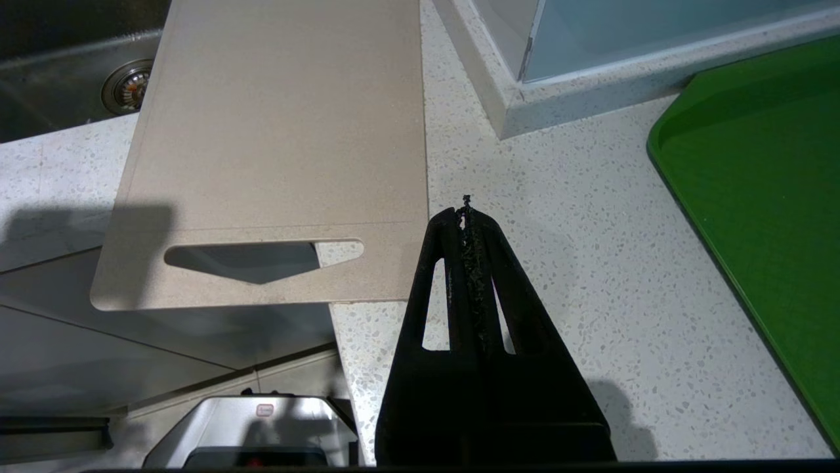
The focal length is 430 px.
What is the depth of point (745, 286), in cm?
30.8
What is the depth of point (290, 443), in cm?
85.2
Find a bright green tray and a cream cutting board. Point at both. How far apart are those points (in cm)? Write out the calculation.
Bright green tray: at (761, 171), depth ≈ 34.9 cm
Cream cutting board: at (275, 131), depth ≈ 36.5 cm
Gap across the image ≈ 41.0 cm
Depth gap = 36.5 - 34.9 = 1.6 cm
Total distance = √(gap across the image² + depth gap²) = √(41.0² + 1.6²) = 41.0 cm
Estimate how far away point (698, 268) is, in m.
0.317
